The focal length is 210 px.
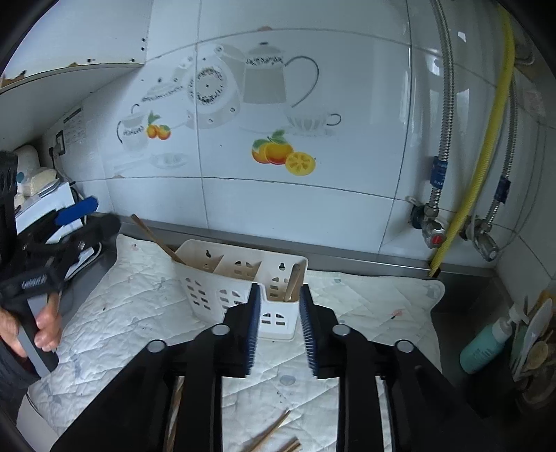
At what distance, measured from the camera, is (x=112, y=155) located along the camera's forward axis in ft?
1.226

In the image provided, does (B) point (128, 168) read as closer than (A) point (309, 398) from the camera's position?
No

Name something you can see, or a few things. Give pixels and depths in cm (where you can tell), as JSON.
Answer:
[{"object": "teal bottle", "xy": [483, 348]}, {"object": "white mat", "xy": [132, 313], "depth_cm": 34.7}, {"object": "white plastic utensil caddy", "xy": [215, 292], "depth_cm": 29.0}, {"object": "yellow hose", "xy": [487, 146]}, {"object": "white appliance", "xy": [52, 195]}, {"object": "wooden spoon", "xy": [293, 282], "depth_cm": 30.2}]

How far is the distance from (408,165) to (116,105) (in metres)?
0.582

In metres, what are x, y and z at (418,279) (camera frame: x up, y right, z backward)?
(-0.078, 0.257, -0.324)

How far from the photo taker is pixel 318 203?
13.30 inches

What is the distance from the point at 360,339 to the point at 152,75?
1.538ft

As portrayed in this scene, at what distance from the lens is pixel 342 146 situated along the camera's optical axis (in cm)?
28.0

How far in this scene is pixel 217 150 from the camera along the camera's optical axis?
326 mm

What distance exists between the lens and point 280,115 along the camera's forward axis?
27.5 cm

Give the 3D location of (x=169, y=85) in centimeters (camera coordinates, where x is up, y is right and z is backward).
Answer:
(26.5, -18.9, -27.1)

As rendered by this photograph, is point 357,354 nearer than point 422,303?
Yes

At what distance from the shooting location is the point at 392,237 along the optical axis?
1.096 feet

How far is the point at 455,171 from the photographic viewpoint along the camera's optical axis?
23.9 cm

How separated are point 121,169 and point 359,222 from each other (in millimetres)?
527

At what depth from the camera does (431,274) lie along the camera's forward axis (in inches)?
12.81

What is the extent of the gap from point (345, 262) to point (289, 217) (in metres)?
0.126
